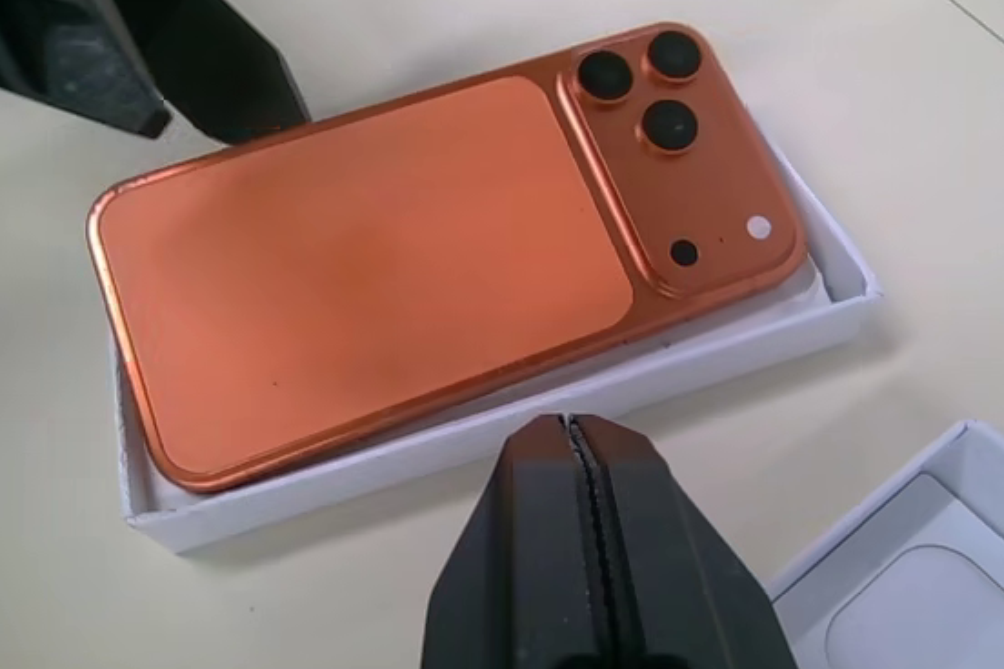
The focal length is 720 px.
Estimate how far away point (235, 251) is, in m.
0.168
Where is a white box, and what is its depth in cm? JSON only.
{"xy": [817, 309], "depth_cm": 17.9}
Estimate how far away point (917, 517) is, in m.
0.174
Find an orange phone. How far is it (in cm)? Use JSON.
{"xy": [582, 177], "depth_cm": 18.5}
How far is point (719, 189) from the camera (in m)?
0.187
